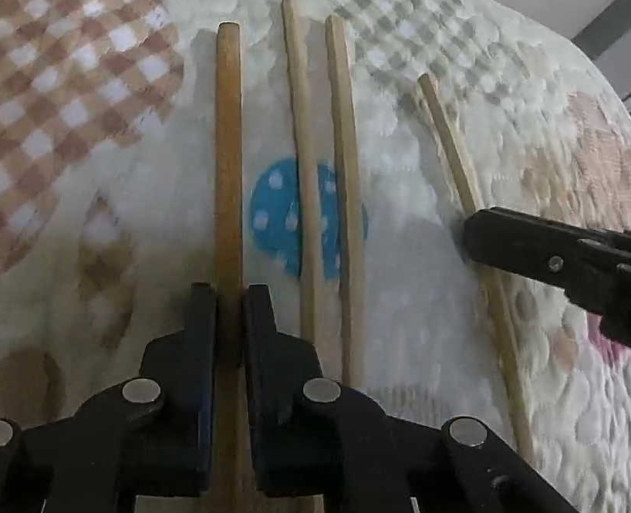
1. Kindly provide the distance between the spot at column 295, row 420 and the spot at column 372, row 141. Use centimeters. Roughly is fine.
~12 cm
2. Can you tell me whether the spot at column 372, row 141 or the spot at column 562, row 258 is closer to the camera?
the spot at column 562, row 258
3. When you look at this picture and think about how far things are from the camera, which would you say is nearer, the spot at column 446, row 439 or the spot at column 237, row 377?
the spot at column 446, row 439
